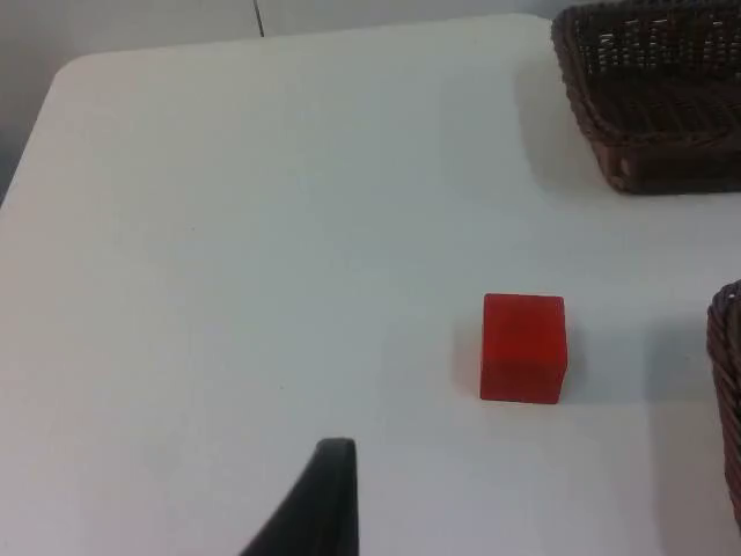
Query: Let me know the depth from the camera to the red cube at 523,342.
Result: The depth of the red cube at 523,342 is 41.7 cm.
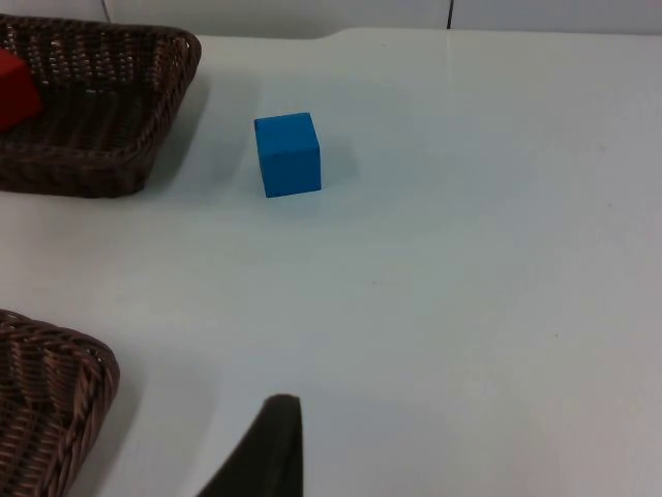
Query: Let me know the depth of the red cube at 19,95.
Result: The depth of the red cube at 19,95 is 57.3 cm.
